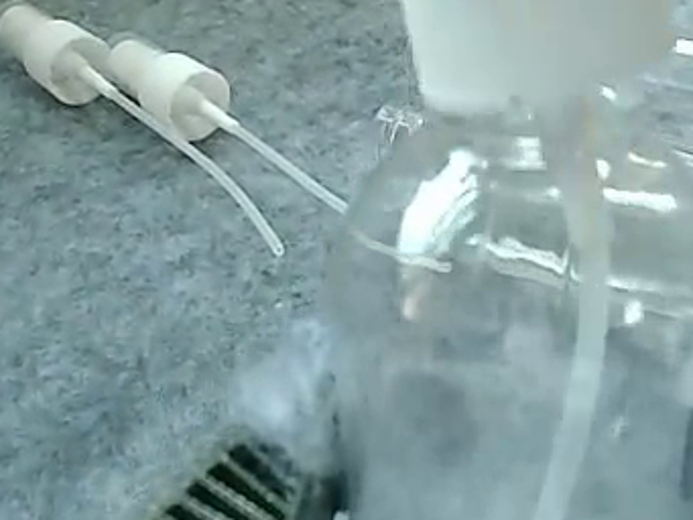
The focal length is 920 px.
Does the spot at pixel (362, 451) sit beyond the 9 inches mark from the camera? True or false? false
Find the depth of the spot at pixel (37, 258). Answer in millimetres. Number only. 266
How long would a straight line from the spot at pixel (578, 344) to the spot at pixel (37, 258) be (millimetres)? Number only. 208
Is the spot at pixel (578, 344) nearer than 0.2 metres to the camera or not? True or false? true
